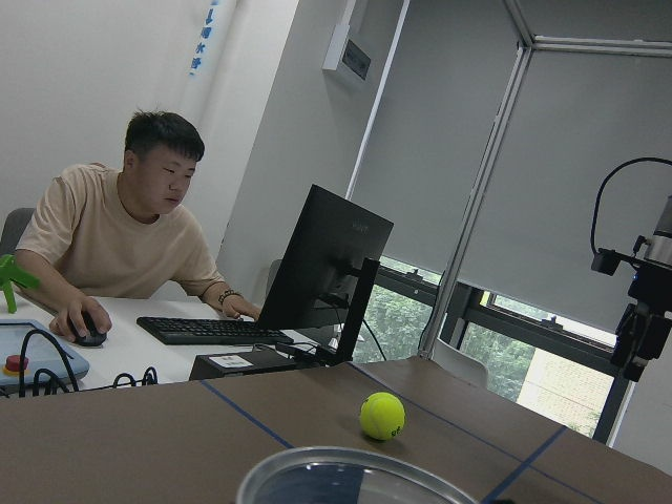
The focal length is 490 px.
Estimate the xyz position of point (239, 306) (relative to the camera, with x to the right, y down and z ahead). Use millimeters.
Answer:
(-289, 157, 1466)

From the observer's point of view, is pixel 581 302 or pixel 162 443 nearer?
pixel 162 443

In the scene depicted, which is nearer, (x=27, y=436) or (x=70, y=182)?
(x=27, y=436)

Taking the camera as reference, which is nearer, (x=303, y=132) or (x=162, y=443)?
(x=162, y=443)

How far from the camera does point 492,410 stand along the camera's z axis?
1077 mm

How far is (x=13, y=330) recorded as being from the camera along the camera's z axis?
2.822ft

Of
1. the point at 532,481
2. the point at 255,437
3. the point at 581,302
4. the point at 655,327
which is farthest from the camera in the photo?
the point at 581,302

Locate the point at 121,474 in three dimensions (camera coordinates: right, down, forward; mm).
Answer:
(-201, 207, 456)

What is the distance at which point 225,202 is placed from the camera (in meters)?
2.33

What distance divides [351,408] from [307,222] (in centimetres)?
37.5

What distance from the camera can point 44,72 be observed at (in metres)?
2.13

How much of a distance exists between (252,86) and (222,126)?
245 mm

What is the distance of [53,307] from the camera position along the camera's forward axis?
3.522 ft

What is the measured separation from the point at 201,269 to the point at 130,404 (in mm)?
1036

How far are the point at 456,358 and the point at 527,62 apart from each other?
1.22 meters

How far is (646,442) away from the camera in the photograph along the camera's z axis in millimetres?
1994

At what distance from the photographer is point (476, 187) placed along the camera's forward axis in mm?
1327

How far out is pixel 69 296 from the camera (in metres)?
1.06

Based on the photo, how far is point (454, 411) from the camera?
980 millimetres

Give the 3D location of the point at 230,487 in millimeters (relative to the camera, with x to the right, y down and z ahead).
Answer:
(-106, 236, 491)

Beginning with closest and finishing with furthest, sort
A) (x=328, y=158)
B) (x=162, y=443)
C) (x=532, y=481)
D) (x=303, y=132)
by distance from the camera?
1. (x=162, y=443)
2. (x=532, y=481)
3. (x=303, y=132)
4. (x=328, y=158)

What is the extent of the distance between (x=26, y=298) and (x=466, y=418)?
1007 mm

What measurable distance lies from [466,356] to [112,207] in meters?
1.45
